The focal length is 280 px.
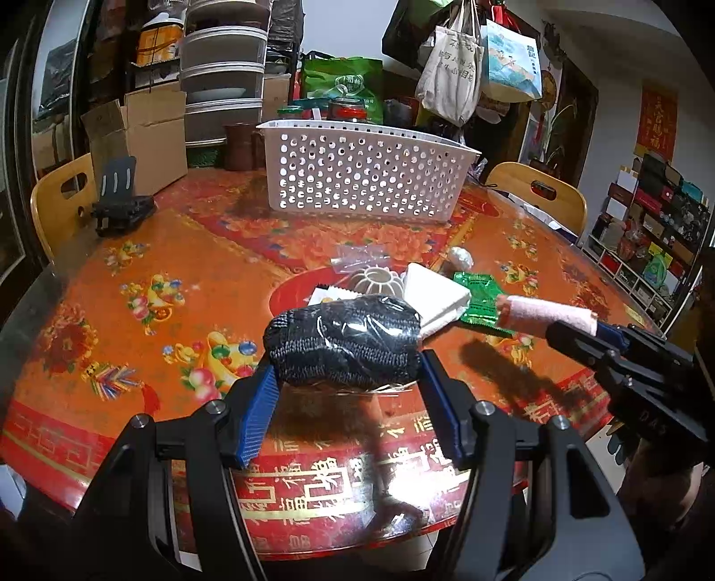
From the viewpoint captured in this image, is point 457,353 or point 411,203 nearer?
point 457,353

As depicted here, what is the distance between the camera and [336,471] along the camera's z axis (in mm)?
123

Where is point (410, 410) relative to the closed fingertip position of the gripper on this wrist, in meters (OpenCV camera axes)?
(0.039, 0.046, 0.028)

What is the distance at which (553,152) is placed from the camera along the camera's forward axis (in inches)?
67.84

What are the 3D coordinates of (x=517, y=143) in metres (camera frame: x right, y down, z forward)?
(1.402, -1.174, 1.787)

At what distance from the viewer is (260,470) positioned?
0.383 feet

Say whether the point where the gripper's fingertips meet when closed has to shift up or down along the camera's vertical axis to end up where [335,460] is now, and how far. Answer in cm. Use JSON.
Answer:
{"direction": "down", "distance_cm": 6.2}

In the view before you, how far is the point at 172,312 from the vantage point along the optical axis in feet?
0.648

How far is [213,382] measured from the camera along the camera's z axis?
156mm

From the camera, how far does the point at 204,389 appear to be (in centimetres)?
15.1

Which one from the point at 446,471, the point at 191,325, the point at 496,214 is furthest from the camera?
the point at 496,214

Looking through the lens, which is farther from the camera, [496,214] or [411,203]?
[496,214]

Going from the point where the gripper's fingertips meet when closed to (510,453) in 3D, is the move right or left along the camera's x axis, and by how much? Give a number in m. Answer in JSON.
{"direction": "right", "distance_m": 0.040}

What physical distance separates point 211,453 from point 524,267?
15.67 inches

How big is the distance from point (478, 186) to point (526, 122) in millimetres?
1827

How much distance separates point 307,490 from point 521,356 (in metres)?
0.196

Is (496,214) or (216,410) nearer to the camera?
(216,410)

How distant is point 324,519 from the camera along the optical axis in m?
0.099

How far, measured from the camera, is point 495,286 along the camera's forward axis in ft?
0.816

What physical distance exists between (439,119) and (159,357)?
127.8 centimetres

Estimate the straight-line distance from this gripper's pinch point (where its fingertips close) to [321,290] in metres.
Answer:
0.078

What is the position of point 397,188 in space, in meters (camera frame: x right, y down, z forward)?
(0.063, -0.125, 0.346)

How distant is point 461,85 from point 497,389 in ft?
3.419

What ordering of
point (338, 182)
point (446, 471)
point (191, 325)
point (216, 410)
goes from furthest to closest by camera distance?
1. point (338, 182)
2. point (191, 325)
3. point (446, 471)
4. point (216, 410)

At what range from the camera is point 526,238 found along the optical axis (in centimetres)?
42.2

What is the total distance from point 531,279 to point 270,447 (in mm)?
345

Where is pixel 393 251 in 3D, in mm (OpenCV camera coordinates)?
(50, -36, 314)
